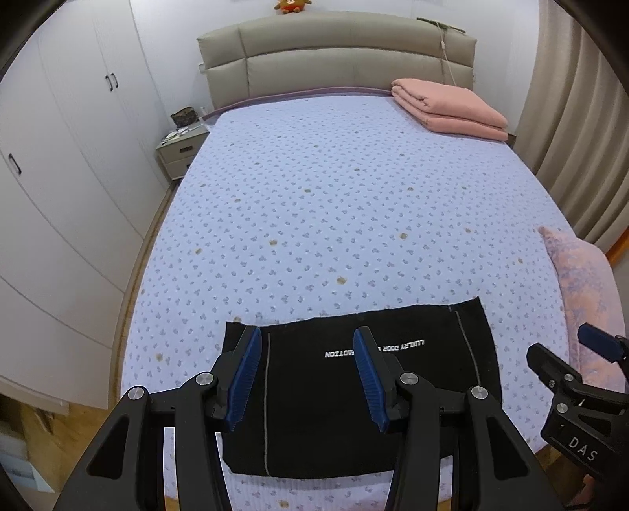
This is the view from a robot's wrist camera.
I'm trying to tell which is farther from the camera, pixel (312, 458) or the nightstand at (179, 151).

The nightstand at (179, 151)

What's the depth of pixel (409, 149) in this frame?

83 centimetres

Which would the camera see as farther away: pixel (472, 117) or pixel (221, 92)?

Pixel (221, 92)

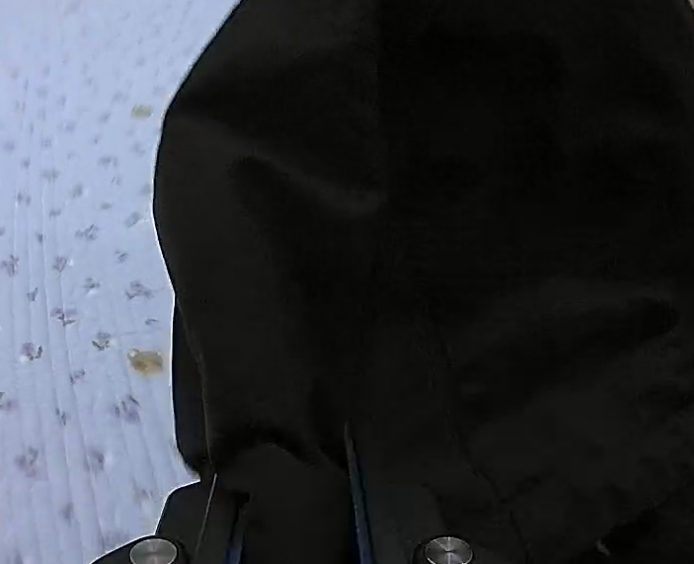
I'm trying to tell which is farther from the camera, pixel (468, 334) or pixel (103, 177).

Pixel (103, 177)

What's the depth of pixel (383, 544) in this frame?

8 centimetres

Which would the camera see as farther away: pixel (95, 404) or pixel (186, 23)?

Pixel (186, 23)

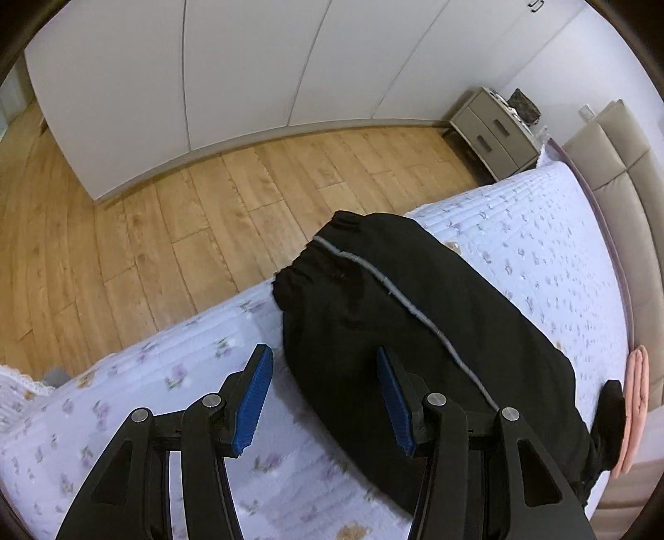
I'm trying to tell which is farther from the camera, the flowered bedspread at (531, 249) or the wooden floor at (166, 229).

The wooden floor

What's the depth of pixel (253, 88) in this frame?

54 centimetres

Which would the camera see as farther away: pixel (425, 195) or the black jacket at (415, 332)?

Pixel (425, 195)

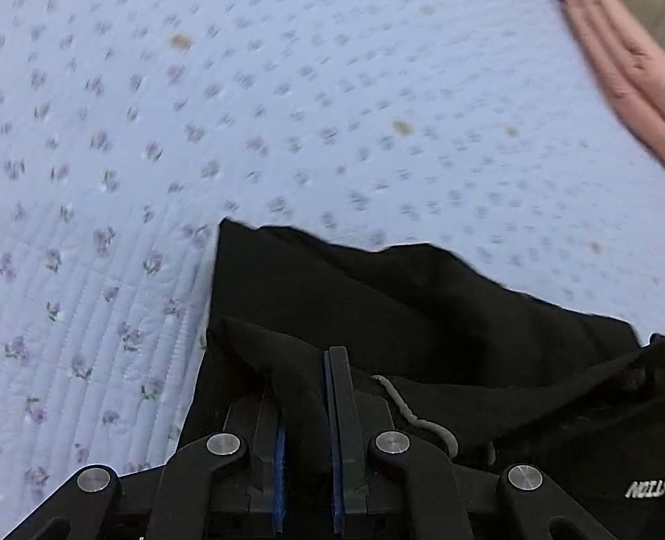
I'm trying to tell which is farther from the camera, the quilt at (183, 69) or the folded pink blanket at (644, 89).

The folded pink blanket

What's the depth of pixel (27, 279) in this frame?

20 centimetres

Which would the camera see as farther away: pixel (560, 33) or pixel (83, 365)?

Pixel (560, 33)

